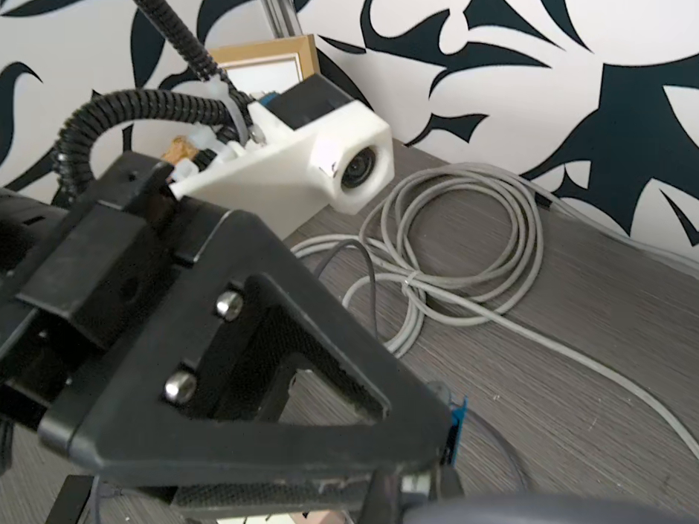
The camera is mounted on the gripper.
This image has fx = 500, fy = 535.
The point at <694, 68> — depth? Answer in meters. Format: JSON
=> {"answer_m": 0.358}
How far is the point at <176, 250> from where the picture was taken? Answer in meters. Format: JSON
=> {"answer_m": 0.138}
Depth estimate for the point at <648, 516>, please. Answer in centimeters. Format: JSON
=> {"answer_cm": 6.0}
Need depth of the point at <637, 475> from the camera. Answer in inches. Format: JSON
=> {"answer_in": 14.2}
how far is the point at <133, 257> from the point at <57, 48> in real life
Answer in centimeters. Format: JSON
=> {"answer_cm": 58.5}
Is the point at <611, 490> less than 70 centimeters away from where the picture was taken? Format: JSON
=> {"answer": true}
